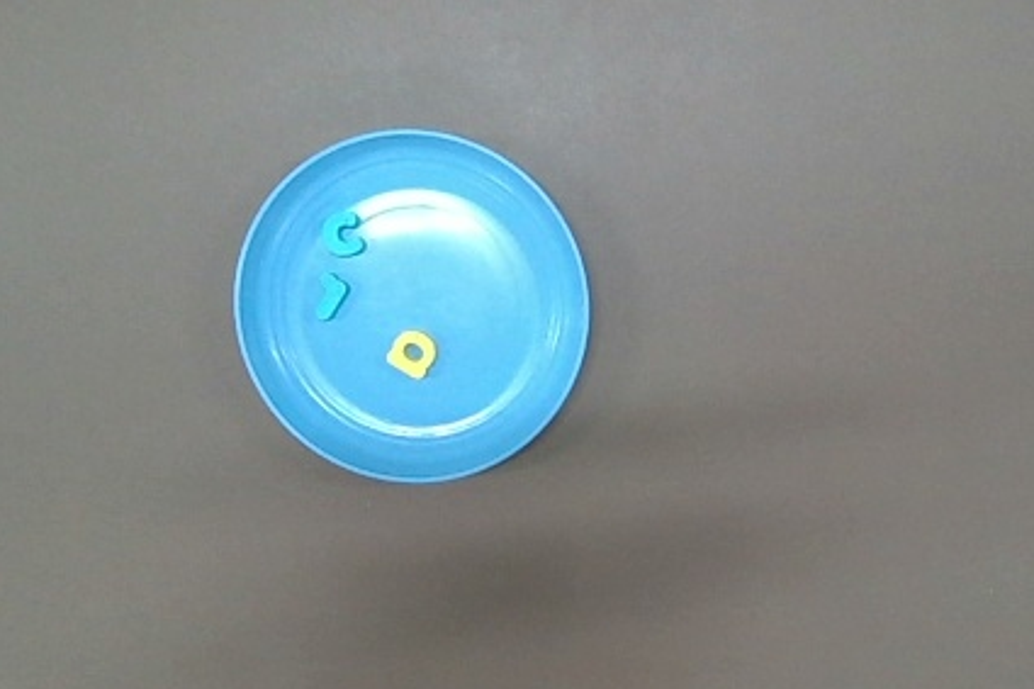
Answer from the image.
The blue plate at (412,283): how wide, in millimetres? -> Something like 196mm.
